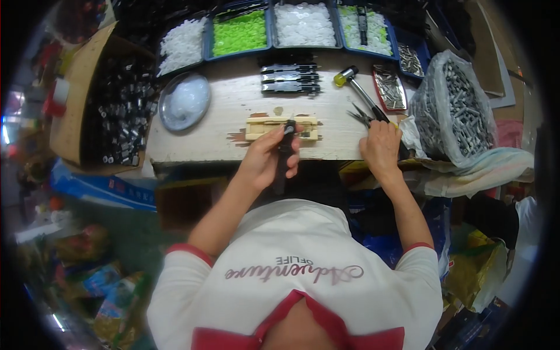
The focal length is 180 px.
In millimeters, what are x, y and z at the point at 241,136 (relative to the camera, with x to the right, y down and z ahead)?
(-69, -67, 366)

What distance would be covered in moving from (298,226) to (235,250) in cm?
11.3

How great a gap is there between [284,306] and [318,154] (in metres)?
0.281

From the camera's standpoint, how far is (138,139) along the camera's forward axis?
1.190 ft

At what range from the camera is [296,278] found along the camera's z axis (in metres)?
0.194

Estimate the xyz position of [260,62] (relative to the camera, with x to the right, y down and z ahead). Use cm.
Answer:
(-3.1, -23.1, 34.0)

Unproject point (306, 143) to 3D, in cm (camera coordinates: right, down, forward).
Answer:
(6.3, -5.1, 34.9)

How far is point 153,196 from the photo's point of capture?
716 mm

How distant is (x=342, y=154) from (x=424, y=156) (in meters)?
0.222

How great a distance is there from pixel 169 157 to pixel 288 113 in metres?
0.291

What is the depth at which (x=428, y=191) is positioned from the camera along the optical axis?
0.357 metres

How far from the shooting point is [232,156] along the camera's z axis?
0.367 metres

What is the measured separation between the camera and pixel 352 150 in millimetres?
351

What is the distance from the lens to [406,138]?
31.8 cm

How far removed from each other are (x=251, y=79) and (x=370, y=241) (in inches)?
31.46

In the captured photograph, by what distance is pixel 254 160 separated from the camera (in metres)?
0.265

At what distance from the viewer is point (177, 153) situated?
1.227ft

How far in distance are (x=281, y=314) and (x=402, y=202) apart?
27.3cm
